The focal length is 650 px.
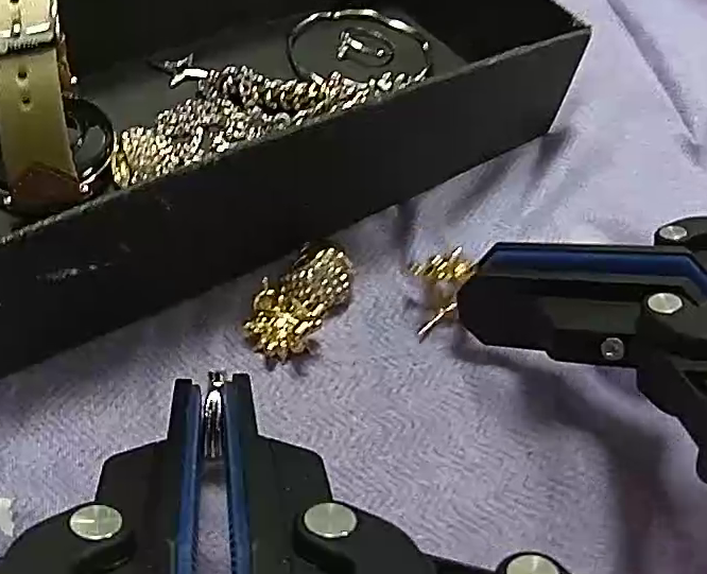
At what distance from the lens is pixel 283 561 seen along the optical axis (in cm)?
7.8

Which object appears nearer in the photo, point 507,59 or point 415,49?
point 507,59

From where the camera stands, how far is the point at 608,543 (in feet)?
0.447

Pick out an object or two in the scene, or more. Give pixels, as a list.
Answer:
- small silver ring [213,414]

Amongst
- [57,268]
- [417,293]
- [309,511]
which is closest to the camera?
[309,511]

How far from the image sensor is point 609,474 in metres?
0.145

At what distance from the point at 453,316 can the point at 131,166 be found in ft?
0.295

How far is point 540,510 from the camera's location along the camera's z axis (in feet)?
0.456

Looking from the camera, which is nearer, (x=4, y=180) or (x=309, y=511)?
(x=309, y=511)

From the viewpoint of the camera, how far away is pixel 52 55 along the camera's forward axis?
124mm

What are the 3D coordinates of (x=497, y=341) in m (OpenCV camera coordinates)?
(0.034, 0.013, 0.148)

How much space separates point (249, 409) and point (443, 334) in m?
0.064

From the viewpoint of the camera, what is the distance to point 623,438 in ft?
0.494

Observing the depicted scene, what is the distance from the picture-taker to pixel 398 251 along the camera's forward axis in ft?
0.562

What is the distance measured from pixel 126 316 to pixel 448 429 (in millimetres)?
77

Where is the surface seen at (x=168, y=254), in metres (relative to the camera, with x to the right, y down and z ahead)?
(-0.038, -0.007, 0.131)

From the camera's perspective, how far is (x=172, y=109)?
183mm

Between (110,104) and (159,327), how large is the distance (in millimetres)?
77
